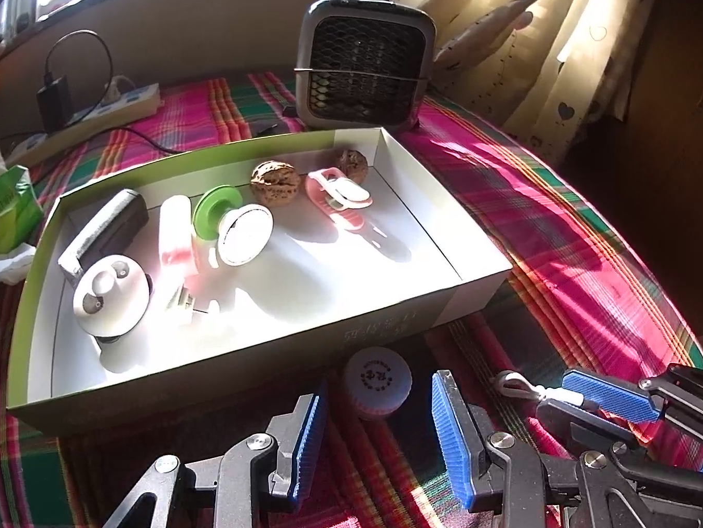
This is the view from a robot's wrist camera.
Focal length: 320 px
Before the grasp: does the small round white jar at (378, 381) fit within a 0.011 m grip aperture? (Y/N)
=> N
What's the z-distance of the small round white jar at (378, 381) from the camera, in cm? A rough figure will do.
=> Approximately 12 cm
